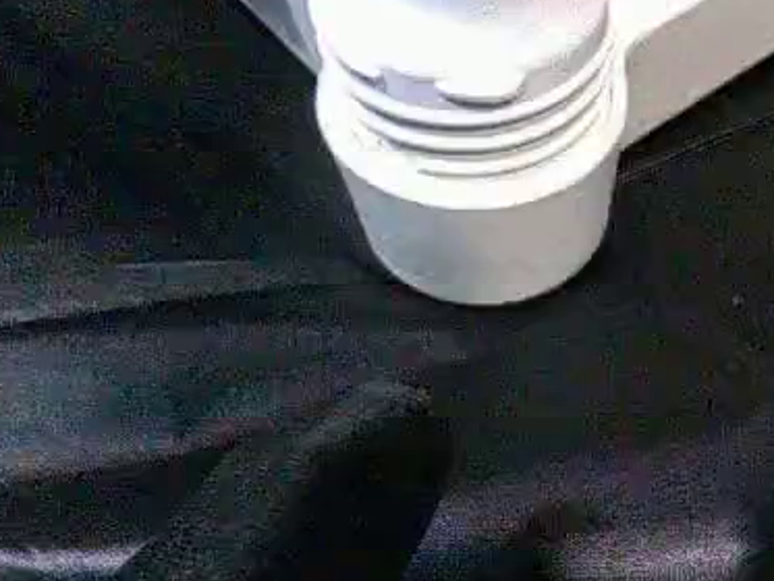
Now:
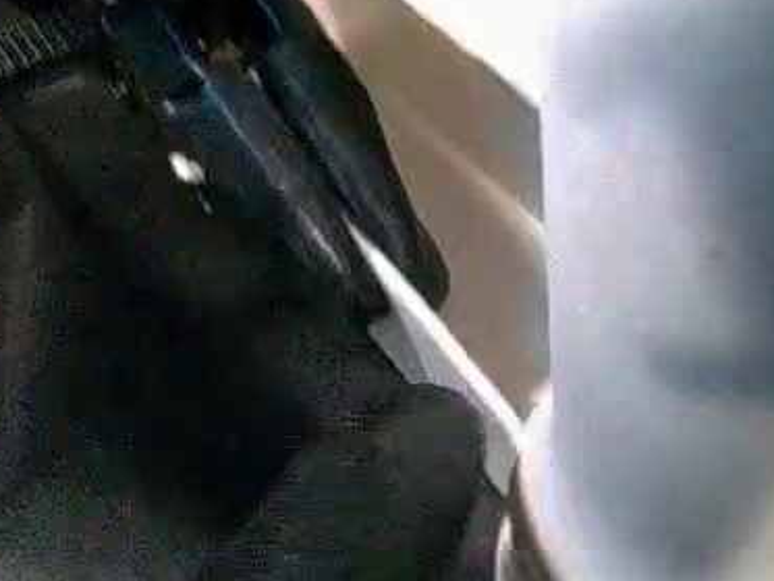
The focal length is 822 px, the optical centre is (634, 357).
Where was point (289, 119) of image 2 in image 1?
out of view
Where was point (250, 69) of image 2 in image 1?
out of view
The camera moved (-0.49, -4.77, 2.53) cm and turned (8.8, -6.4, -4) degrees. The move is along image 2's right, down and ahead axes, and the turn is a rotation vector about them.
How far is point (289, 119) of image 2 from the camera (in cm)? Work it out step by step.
Match in image 1: out of view, so can't triangulate
Depth by eye ≈ 18.1 cm
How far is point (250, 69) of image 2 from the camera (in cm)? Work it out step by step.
Match in image 1: out of view, so can't triangulate
Depth by eye ≈ 18.0 cm
